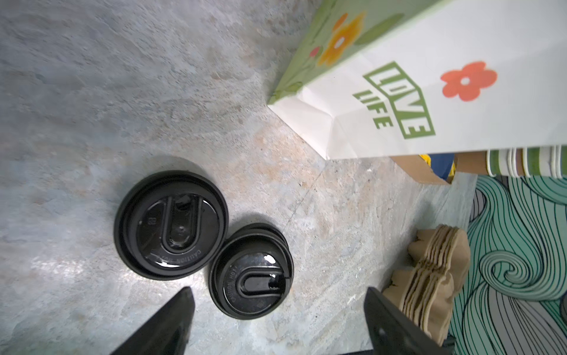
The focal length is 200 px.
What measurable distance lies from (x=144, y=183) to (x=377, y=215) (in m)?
0.351

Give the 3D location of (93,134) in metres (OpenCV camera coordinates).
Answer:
(-0.144, -0.035, 0.153)

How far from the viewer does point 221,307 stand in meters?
0.193

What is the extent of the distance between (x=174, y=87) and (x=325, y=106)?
0.463 ft

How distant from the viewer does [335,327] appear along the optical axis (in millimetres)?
317

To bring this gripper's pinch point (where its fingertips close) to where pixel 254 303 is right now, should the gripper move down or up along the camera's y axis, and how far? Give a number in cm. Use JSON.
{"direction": "down", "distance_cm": 6.1}

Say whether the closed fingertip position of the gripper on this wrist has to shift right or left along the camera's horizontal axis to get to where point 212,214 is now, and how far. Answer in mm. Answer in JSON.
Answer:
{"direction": "left", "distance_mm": 59}

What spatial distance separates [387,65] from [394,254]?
0.372 metres

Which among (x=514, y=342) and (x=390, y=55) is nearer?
(x=390, y=55)

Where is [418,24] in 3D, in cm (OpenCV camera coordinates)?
(6.9, -7.3, 9.8)

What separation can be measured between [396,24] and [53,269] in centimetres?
27.0

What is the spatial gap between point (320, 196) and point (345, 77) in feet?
0.533

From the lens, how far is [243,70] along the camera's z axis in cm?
21.2

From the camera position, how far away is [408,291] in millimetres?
335

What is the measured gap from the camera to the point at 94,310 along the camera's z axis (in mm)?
160

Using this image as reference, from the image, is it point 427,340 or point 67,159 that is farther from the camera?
point 67,159

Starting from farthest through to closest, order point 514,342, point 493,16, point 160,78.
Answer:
point 514,342 > point 160,78 > point 493,16

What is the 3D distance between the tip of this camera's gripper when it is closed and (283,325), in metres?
0.209

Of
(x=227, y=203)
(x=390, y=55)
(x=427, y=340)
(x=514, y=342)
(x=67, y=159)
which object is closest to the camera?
(x=427, y=340)

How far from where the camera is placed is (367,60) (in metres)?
0.127

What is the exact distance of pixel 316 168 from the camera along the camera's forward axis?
274 millimetres

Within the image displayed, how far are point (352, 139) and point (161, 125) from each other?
0.189 meters

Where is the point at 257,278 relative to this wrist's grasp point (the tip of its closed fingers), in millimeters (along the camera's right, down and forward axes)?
(-20, 37, 102)

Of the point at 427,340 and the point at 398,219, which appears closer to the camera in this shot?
the point at 427,340

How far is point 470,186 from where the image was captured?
60.3cm

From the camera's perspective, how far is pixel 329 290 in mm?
303

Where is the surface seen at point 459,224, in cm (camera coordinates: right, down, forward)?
(51.9, 11.2, 57.1)
